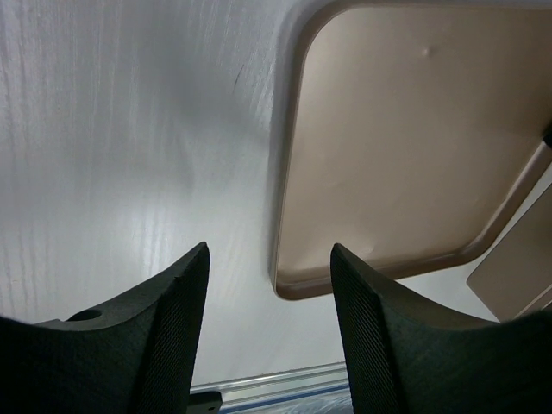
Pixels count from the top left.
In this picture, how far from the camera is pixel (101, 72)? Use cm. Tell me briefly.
Pixel (101, 72) sits about 12.2cm away.
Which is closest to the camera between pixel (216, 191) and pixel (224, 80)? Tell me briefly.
Pixel (224, 80) is nearer.
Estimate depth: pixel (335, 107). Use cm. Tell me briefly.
The camera is 16.3cm from pixel (335, 107).
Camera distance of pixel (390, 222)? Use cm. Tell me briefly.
Pixel (390, 222) sits about 23.6cm away.
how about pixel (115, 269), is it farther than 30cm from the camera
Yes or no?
no
